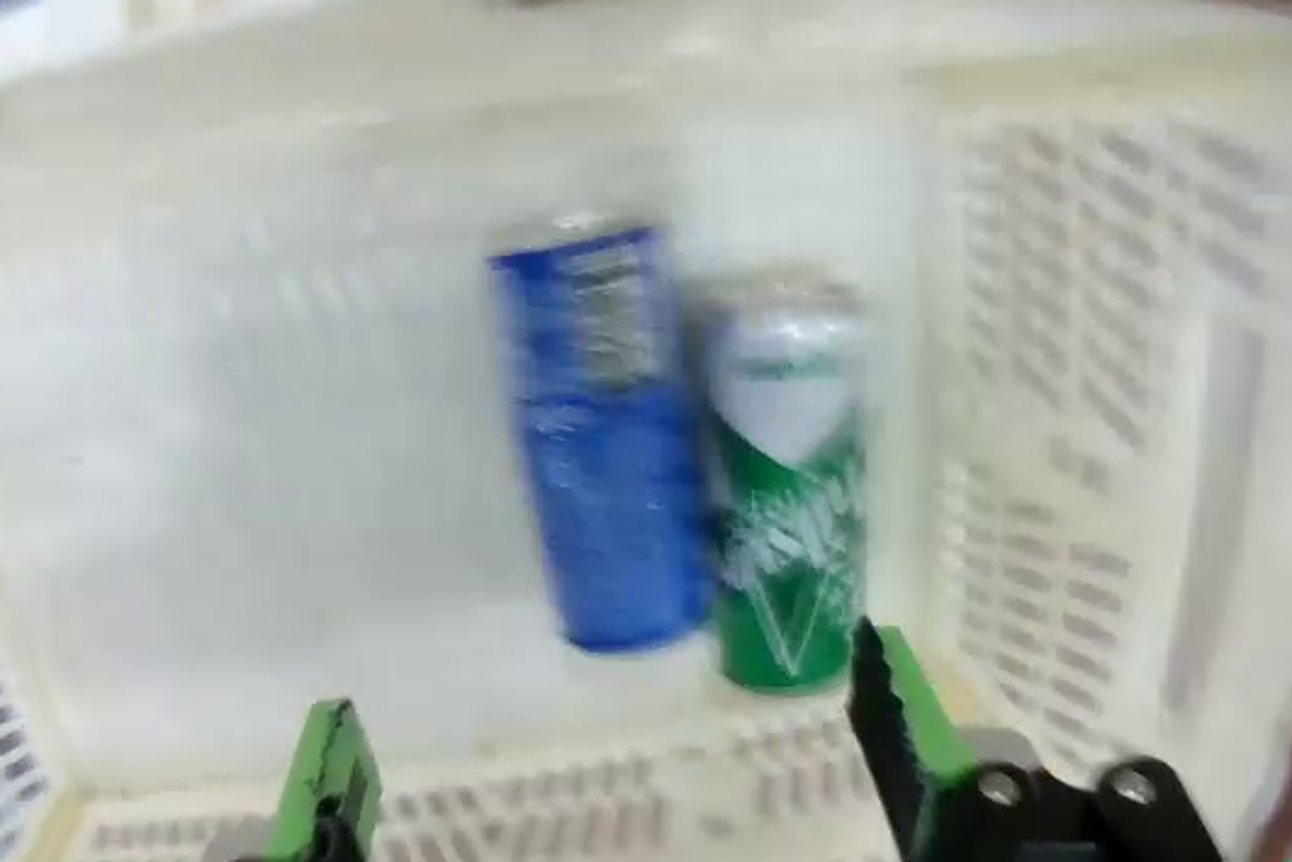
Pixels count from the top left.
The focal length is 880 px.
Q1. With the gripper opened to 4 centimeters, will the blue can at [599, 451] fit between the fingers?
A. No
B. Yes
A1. A.

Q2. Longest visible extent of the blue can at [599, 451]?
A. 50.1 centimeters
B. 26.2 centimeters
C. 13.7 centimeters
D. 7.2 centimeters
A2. C.

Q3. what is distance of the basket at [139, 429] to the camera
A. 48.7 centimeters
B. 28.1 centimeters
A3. B.

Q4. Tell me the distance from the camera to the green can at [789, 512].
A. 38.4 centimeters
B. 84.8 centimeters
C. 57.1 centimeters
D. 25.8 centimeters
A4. D.

